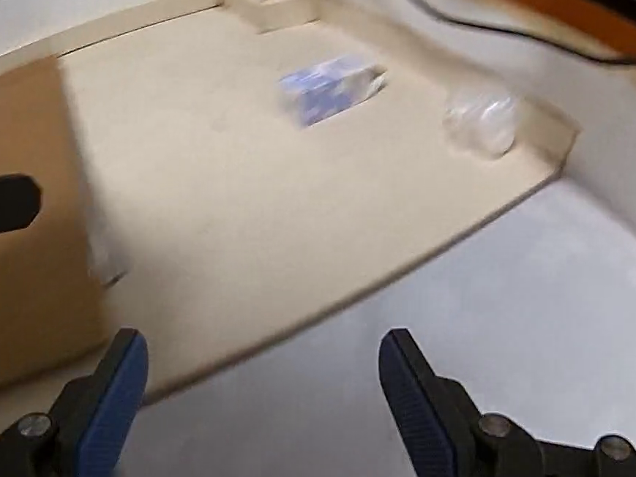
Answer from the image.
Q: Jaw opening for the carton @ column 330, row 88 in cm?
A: 4.9
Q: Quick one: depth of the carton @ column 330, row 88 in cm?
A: 38.2
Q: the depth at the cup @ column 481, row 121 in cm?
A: 32.8
